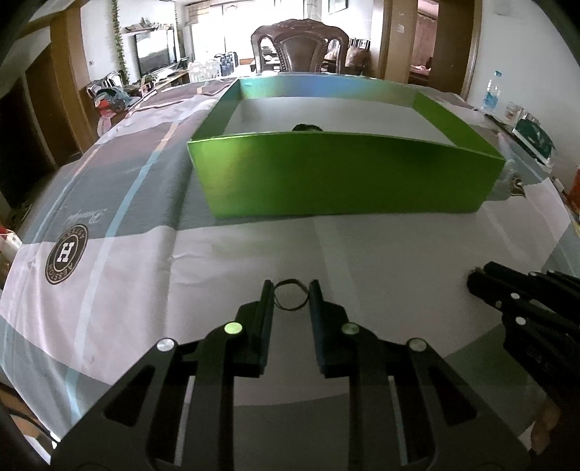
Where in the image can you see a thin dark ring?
[290,295]

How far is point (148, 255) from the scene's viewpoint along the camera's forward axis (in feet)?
0.501

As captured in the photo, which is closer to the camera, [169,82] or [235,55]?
[169,82]

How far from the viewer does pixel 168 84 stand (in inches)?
115.98

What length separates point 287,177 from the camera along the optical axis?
150 mm

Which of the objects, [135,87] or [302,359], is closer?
[302,359]

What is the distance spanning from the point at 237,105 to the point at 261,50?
854 mm

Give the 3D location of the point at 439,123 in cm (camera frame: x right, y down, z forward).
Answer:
(20.4, -14.6, 22.8)

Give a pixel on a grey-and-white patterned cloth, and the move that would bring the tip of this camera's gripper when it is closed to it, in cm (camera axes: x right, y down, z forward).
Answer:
(108, 224), offset (-19.1, -4.0, 4.7)

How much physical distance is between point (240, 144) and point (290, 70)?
3.268 ft

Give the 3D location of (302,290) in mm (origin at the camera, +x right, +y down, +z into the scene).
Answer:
(8, 39, 140)

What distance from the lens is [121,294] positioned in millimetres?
130

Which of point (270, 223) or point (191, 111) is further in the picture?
point (191, 111)

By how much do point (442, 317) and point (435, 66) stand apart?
12.020ft

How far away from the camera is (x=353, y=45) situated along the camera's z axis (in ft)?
7.142

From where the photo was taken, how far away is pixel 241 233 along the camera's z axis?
0.559 feet

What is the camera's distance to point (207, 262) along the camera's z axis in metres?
0.153

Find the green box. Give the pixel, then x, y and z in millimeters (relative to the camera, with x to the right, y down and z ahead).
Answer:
(343, 174), at (37, -38, 149)

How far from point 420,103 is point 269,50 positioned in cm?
432.2

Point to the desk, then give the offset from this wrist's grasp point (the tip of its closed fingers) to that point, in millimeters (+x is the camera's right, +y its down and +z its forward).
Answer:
(361, 245), offset (54, -23, 32)

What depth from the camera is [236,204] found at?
167 mm
